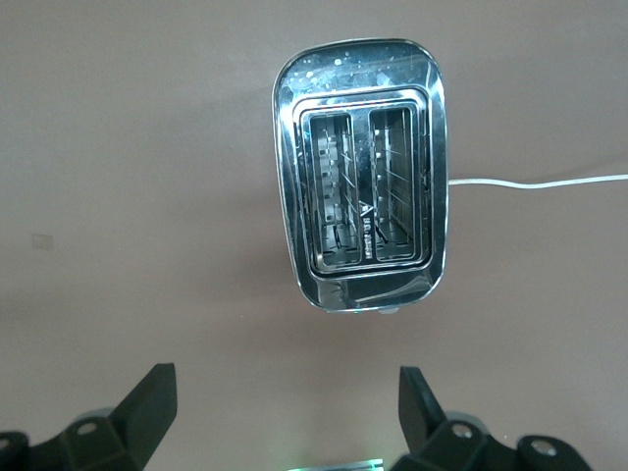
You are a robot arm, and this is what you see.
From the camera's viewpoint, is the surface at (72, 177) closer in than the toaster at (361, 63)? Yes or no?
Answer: No.
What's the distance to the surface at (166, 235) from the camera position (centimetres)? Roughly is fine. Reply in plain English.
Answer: The depth of the surface at (166, 235) is 54 cm.
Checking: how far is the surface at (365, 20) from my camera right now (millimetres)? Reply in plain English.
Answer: The surface at (365, 20) is at a depth of 471 mm.
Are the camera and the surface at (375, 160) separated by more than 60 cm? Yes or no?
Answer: No.
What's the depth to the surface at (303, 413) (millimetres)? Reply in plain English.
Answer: The surface at (303, 413) appears at a camera distance of 631 mm.
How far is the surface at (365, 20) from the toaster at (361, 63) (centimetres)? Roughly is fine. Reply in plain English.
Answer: The Euclidean distance from the surface at (365, 20) to the toaster at (361, 63) measures 20 cm.
